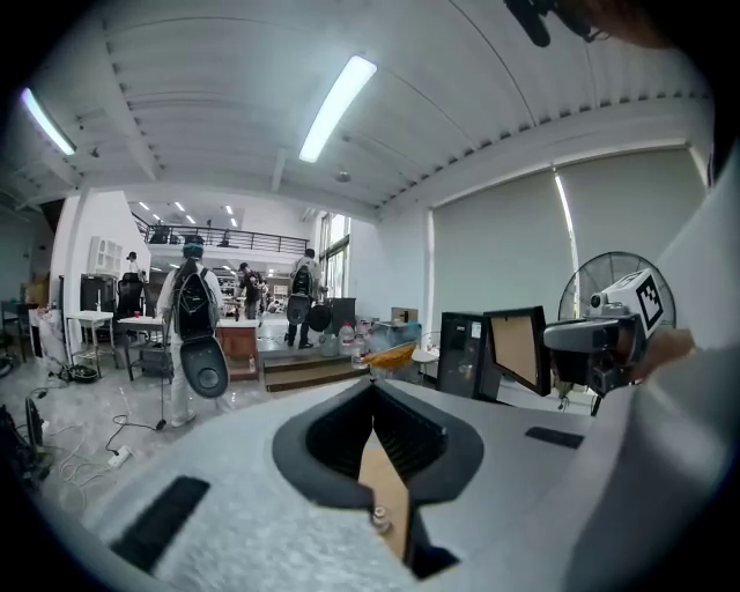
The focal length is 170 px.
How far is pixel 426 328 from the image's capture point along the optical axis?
2425 mm

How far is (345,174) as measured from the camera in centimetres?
175.7

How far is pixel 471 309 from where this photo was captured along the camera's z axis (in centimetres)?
202.0

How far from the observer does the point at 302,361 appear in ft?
7.700

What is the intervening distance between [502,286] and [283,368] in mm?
2931

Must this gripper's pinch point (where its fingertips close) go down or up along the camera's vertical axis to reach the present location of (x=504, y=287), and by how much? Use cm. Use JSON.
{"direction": "up", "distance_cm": 11.7}

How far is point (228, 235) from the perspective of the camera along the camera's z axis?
5152 millimetres

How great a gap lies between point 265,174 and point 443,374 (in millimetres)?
3255

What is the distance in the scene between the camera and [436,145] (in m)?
1.574

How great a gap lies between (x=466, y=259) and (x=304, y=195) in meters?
2.582

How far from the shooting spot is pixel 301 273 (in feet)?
8.143

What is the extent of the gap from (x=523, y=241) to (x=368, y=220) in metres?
2.601

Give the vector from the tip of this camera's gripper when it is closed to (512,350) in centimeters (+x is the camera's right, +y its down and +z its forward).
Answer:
(21.6, 3.7, 11.0)

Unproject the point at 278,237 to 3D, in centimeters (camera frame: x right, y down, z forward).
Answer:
(-332.7, -202.5, 579.2)

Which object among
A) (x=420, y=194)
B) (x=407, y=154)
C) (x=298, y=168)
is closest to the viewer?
(x=407, y=154)

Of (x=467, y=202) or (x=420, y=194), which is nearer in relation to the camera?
(x=467, y=202)

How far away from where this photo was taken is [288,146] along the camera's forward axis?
142.9 centimetres

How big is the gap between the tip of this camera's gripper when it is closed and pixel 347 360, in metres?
2.789

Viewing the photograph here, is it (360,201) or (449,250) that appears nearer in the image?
(449,250)

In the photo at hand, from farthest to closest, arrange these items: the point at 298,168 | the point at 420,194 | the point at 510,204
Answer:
the point at 420,194
the point at 298,168
the point at 510,204

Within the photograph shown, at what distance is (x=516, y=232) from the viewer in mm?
1551

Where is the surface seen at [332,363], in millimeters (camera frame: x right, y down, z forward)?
(-563, 1082, 2525)

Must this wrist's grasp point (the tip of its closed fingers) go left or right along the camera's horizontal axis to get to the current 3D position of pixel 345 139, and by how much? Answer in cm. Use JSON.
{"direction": "left", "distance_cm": 27.6}

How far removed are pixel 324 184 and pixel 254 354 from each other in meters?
2.696

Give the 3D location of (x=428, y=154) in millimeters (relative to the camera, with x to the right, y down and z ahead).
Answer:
(723, -1702, 1745)

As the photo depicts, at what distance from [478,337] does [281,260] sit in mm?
6530
